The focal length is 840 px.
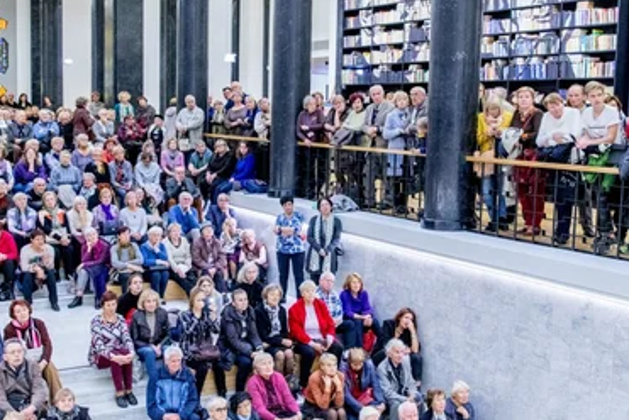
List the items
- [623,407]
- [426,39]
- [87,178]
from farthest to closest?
1. [426,39]
2. [87,178]
3. [623,407]

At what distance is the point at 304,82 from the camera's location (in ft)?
33.1

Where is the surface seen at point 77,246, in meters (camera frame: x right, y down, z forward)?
(-2.49, 0.38, 8.85)

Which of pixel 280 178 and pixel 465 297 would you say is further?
pixel 280 178

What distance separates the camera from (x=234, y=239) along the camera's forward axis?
910cm

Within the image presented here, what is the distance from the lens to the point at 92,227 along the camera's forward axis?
336 inches

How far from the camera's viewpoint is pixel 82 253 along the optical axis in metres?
8.77

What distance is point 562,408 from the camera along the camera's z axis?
21.2 feet

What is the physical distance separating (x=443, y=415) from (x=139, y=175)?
5.15m

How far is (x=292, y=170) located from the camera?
10192 millimetres

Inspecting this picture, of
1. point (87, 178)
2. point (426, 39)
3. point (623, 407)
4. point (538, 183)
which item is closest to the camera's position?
point (623, 407)

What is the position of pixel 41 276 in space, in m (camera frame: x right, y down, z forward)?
(-2.70, 0.66, 8.34)

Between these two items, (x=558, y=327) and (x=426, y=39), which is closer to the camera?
(x=558, y=327)

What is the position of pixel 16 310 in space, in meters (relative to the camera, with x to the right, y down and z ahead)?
(-2.32, 0.78, 6.55)

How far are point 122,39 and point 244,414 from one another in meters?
10.0

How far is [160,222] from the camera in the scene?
9398 millimetres

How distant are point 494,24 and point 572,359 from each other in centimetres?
559

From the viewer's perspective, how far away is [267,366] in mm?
6782

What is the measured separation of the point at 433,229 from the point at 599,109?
197cm

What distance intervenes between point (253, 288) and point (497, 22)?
4844mm

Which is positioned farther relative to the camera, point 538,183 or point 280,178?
point 280,178

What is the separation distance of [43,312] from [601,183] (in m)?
5.34

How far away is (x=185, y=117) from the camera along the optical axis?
445 inches
